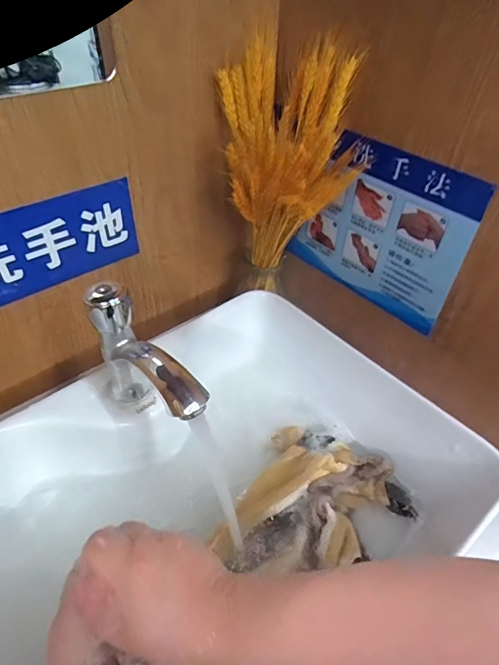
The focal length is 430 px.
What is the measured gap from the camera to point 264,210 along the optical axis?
505 mm

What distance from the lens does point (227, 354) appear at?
55.9 centimetres

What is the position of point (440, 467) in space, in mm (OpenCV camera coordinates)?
(207, 147, 461)

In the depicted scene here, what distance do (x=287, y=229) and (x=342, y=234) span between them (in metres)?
0.080

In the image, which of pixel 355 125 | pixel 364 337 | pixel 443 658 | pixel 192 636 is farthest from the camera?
pixel 364 337

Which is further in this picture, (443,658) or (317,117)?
(317,117)

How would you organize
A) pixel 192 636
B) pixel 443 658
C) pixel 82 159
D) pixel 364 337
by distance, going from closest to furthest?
pixel 443 658
pixel 192 636
pixel 82 159
pixel 364 337

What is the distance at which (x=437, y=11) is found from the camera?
36.6cm

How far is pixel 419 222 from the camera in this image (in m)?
0.468

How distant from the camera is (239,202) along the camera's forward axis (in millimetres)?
495

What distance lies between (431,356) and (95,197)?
437 millimetres

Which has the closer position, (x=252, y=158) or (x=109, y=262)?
(x=252, y=158)

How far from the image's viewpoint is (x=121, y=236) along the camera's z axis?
51.0 centimetres

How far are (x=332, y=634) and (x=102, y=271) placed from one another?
432 millimetres

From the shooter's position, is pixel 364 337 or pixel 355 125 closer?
pixel 355 125

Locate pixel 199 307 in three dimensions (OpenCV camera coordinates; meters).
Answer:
(-0.080, -0.040, 0.682)

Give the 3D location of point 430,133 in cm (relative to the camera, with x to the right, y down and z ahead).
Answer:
(17.8, -19.6, 41.7)

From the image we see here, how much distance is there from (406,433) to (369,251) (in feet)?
0.738

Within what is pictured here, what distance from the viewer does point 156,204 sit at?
1.709 ft

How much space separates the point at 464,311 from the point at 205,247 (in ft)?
1.152

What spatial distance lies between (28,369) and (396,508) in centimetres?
46.1

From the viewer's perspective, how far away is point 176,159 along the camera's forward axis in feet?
1.651

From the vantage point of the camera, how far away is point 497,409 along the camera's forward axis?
49.6 cm
